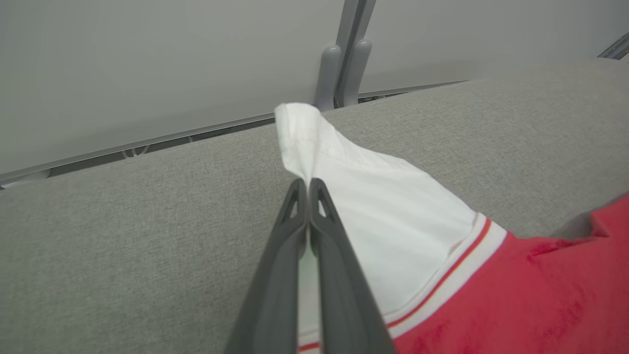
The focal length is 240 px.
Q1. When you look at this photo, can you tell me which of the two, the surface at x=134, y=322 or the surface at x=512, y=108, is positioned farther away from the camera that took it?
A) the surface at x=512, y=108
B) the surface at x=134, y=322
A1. A) the surface at x=512, y=108

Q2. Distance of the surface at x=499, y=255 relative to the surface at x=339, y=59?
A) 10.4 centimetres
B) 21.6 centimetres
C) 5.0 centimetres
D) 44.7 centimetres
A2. D) 44.7 centimetres

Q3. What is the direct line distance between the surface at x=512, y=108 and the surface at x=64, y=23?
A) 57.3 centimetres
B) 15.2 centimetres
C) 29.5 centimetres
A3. A) 57.3 centimetres

